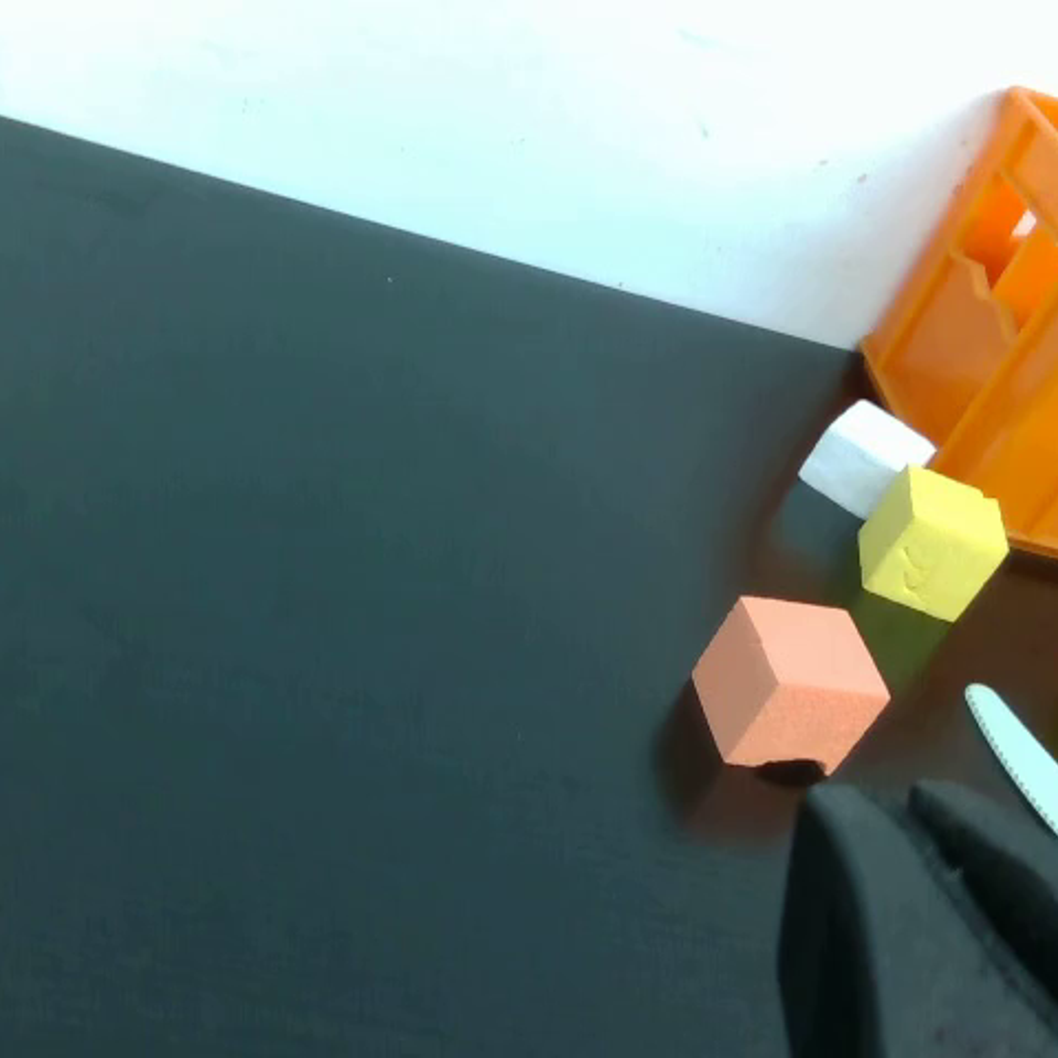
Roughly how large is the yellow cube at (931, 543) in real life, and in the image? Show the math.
Physical size ≈ 4.8 cm
Edges: (870, 518), (994, 569)
Size in pixels = sqrt((994 - 870)^2 + (569 - 518)^2) = 134 px
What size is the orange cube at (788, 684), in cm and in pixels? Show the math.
Physical size ≈ 6.0 cm
Edges: (692, 676), (886, 693)
Size in pixels = sqrt((886 - 692)^2 + (693 - 676)^2) = 195 px
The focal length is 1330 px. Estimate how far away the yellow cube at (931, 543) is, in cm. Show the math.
Distance from the camera = focal length * physical size / size in pixels = 1330 * 4.8 / 134 = 47.6 cm
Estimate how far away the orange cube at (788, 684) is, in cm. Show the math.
Distance from the camera = focal length * physical size / size in pixels = 1330 * 6.0 / 195 = 40.9 cm
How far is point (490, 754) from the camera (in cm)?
38.4
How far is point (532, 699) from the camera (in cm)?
40.6
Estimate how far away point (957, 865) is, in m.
0.095
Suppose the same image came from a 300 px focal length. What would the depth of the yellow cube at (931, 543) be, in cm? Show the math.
Distance from the camera = focal length * physical size / size in pixels = 300 * 4.8 / 134 = 10.7 cm
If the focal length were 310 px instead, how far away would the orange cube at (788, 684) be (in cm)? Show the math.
Distance from the camera = focal length * physical size / size in pixels = 310 * 6.0 / 195 = 9.5 cm
